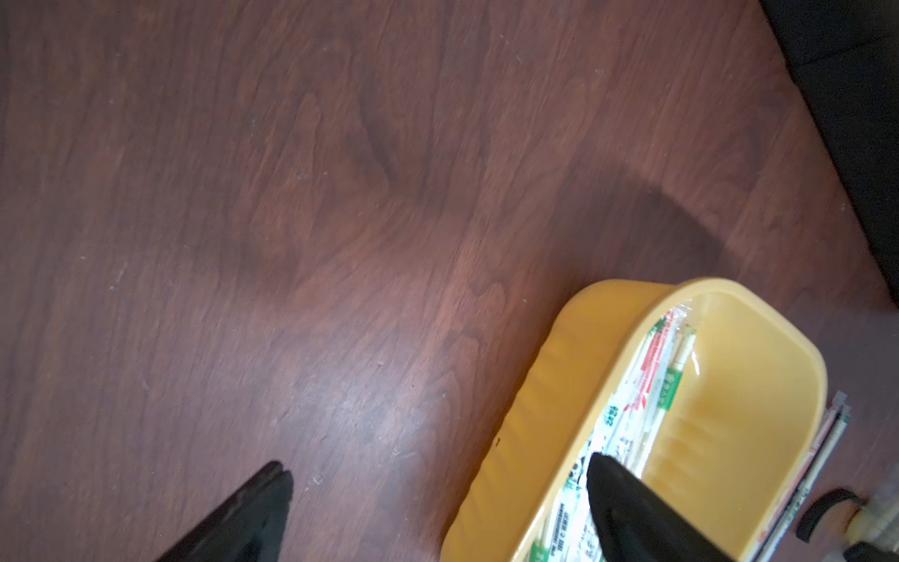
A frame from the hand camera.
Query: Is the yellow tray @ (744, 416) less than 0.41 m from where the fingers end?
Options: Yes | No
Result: Yes
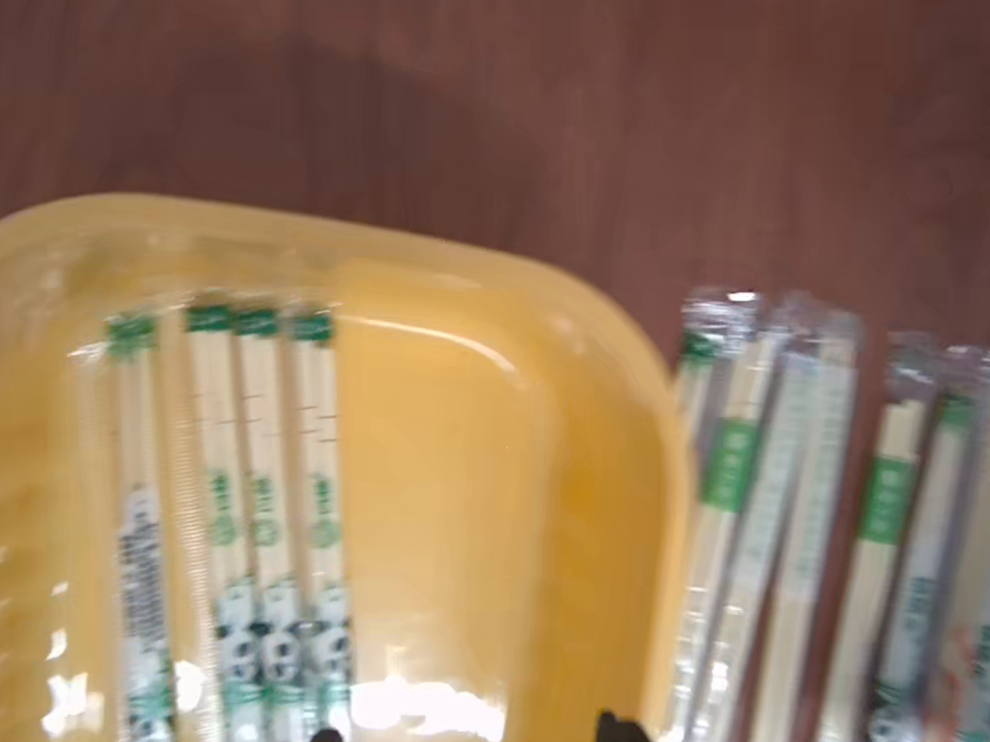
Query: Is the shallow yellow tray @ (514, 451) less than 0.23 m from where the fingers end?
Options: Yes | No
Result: Yes
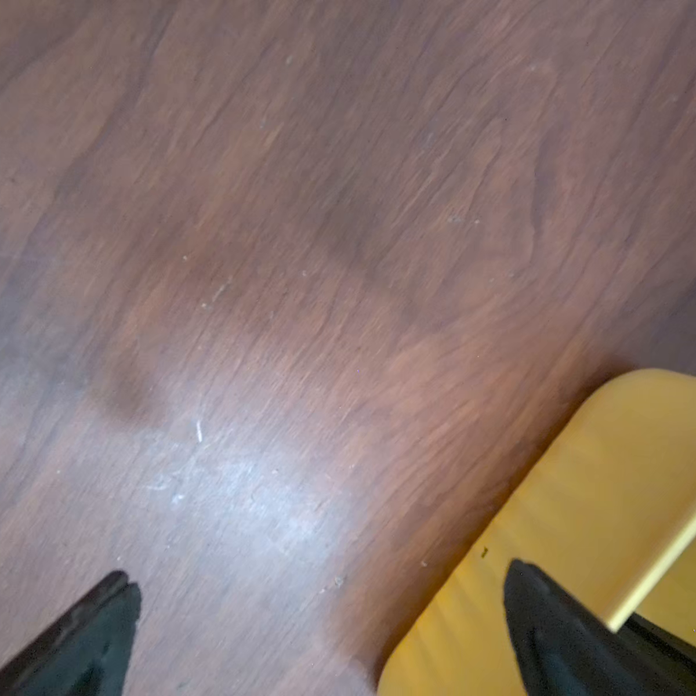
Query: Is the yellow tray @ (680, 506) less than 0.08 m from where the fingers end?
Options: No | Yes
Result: No
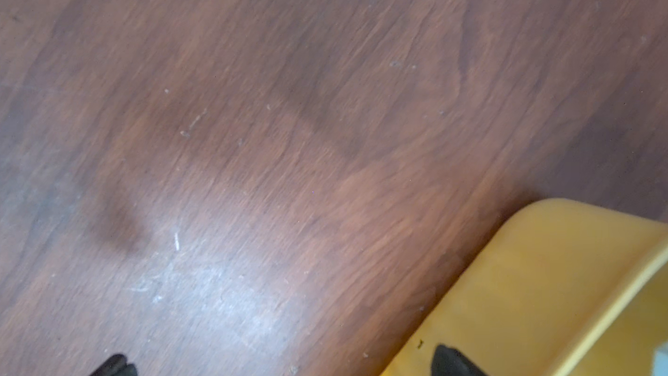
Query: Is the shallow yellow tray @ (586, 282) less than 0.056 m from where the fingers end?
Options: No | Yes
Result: No
